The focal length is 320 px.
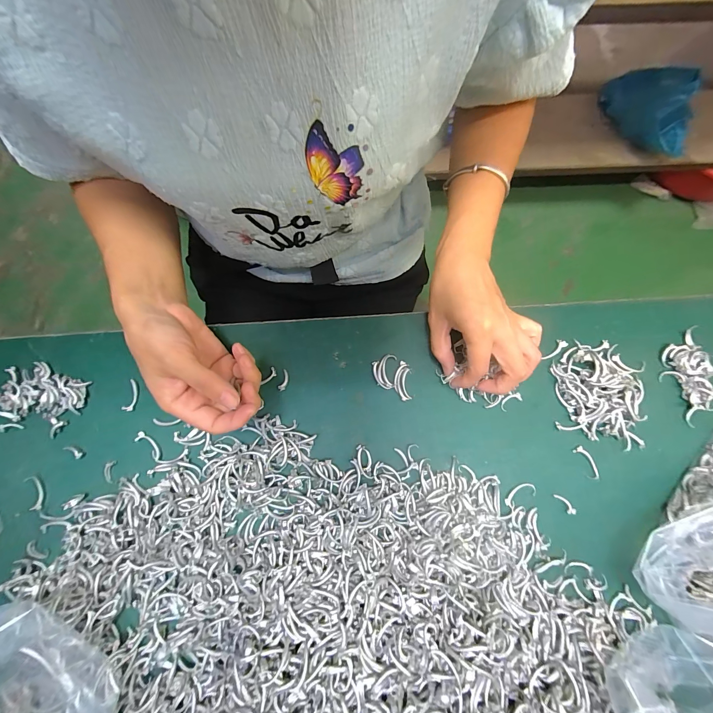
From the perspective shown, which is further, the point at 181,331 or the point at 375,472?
the point at 375,472

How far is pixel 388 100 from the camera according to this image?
18.2cm

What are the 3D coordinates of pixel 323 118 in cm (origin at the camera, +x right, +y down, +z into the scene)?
(-1.9, -13.9, 18.2)

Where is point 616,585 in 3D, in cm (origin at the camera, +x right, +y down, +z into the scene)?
(23.4, 20.5, 28.5)

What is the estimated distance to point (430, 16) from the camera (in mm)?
156

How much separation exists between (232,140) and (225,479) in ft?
0.872

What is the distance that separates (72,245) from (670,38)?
6.831ft

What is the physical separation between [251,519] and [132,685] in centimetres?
15.5

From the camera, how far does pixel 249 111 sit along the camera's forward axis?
0.181 metres

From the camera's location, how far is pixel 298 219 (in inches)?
9.83

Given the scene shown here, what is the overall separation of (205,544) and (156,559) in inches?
1.67

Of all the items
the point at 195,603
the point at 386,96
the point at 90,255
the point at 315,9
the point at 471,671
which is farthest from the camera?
the point at 90,255

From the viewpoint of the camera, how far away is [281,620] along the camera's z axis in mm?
266

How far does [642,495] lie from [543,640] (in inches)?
6.19

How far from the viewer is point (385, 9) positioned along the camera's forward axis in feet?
0.499

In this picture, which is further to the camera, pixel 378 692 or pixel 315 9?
pixel 378 692

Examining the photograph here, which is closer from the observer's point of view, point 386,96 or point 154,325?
point 386,96

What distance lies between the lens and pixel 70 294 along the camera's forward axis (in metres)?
1.093

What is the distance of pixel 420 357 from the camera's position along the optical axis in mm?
312

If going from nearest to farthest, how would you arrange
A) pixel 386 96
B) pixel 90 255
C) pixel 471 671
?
pixel 386 96 < pixel 471 671 < pixel 90 255

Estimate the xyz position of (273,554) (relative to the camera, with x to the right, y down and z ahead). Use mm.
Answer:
(-72, 171, 280)

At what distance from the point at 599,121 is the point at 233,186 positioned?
1215 mm

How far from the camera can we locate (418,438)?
11.97 inches
